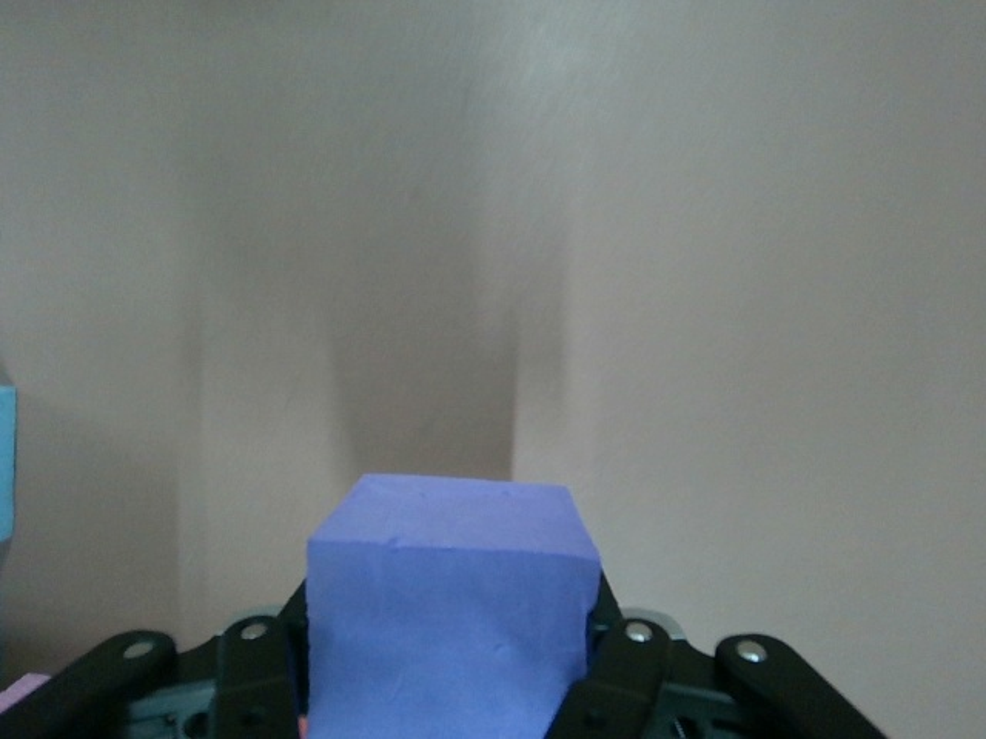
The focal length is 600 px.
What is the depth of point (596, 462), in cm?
24.2
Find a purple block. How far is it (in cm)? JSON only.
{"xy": [453, 588], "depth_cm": 11.9}
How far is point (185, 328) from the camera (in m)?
0.232
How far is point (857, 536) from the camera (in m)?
0.248
